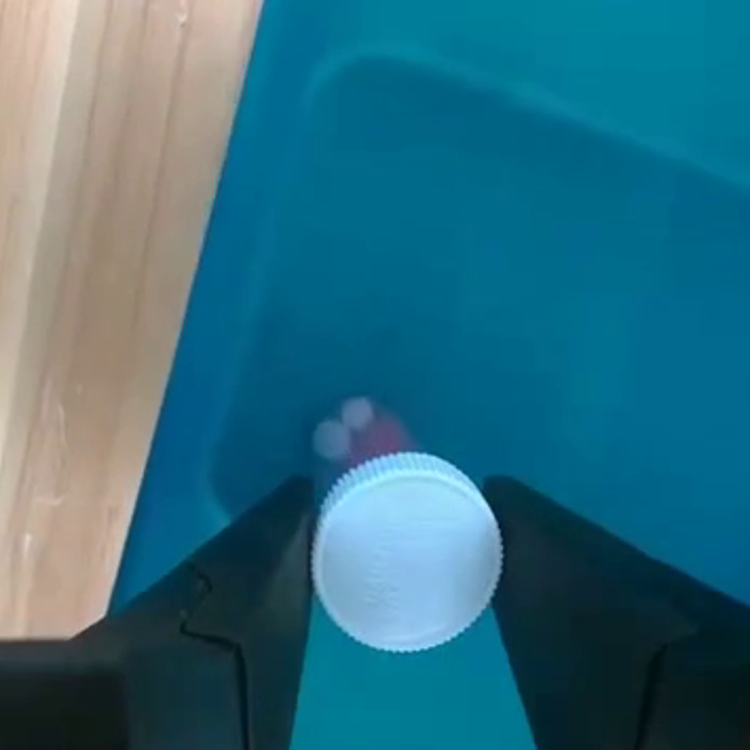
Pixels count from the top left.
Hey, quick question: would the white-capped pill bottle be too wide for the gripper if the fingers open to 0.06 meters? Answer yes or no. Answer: no
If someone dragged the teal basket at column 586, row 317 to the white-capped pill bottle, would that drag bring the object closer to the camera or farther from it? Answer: closer
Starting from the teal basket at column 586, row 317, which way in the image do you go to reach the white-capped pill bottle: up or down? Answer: down
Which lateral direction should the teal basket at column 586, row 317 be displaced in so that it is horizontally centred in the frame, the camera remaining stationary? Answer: left
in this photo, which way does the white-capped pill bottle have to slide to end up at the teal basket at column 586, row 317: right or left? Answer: right
